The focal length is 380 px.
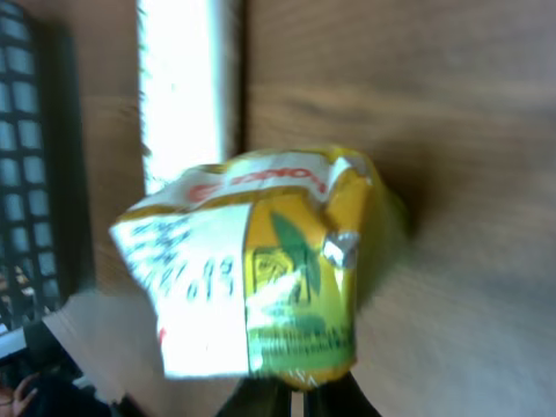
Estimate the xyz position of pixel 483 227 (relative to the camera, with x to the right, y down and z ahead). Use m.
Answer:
(0.081, 0.007, 0.143)

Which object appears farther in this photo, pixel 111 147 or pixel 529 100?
pixel 111 147

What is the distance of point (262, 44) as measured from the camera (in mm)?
210

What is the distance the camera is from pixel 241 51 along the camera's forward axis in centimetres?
21.9

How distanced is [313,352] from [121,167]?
34.4 centimetres

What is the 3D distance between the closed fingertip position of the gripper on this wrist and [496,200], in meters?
0.097

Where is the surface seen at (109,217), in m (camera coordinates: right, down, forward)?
(-0.178, 0.009, 0.407)

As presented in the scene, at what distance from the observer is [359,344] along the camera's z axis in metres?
0.196

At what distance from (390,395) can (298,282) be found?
0.154 meters

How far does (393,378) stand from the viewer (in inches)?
7.26

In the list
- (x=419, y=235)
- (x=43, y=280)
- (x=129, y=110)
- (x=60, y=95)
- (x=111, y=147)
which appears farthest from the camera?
(x=43, y=280)

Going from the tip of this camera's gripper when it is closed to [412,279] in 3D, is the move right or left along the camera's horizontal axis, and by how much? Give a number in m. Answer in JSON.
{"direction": "right", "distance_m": 0.057}

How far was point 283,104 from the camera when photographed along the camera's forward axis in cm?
20.6

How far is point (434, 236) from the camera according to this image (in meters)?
0.157

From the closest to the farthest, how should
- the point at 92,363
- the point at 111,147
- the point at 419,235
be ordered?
the point at 419,235 → the point at 111,147 → the point at 92,363

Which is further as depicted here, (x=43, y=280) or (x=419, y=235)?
(x=43, y=280)

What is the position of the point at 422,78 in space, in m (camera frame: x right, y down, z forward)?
(0.059, -0.053, 0.150)

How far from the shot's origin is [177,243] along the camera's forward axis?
0.079 m

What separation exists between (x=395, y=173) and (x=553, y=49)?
7.1cm

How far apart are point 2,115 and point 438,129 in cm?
39.7

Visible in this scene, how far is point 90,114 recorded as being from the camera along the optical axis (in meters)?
0.396

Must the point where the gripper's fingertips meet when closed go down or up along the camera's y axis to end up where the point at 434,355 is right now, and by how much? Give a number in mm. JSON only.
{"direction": "down", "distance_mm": 32}

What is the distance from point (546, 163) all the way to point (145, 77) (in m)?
0.200

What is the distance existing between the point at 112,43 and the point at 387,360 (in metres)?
0.334

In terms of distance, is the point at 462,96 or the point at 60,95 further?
the point at 60,95

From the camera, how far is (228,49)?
208 mm

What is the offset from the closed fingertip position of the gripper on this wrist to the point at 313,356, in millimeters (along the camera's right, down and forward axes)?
(1, -8, -28)
